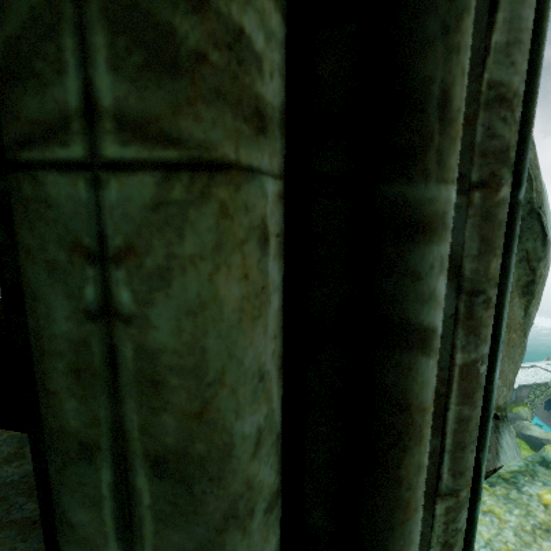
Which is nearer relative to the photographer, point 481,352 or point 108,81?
point 108,81

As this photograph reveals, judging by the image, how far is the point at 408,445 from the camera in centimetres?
56

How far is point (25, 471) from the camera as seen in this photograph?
1230 millimetres

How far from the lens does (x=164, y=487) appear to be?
0.52m

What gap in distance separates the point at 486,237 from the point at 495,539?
2.69 feet

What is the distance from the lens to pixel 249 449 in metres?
0.53

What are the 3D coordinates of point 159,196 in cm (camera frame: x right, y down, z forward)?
(-12, -8, 48)

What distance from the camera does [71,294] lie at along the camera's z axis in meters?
0.54

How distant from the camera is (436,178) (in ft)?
1.73

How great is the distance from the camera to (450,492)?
0.80m

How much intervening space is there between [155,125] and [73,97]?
98 mm

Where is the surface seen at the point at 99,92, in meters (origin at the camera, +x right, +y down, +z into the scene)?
(-0.17, -0.18, 0.49)

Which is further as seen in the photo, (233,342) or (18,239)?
(18,239)

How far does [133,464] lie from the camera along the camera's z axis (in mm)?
536

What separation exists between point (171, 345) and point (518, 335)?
198 cm

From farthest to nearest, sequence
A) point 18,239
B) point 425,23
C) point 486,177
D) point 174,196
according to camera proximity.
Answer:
point 486,177 → point 18,239 → point 425,23 → point 174,196

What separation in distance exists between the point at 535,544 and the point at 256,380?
0.99 meters

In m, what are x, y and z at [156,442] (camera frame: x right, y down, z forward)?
(-0.14, 0.20, 0.52)

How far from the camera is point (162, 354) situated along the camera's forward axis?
50 cm

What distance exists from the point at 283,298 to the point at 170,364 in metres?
0.19

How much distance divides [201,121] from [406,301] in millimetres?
308

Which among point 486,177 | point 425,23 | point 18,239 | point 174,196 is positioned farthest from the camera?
point 486,177

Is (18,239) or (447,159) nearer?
(447,159)
